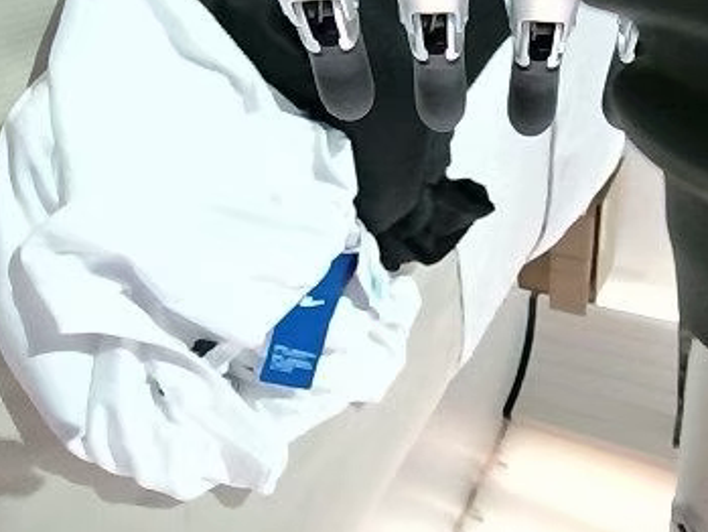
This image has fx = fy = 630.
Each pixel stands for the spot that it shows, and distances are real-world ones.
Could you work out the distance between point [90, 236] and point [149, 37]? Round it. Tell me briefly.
Approximately 11 cm.
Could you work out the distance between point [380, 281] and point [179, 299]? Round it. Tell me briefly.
Approximately 19 cm.
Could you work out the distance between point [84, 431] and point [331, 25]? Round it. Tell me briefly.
Approximately 31 cm.
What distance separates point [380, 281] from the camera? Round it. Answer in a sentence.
Point [380, 281] sits about 51 cm away.
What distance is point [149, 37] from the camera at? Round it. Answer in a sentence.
Point [149, 37] sits about 35 cm away.
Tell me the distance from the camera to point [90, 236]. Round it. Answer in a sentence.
I'd estimate 35 cm.
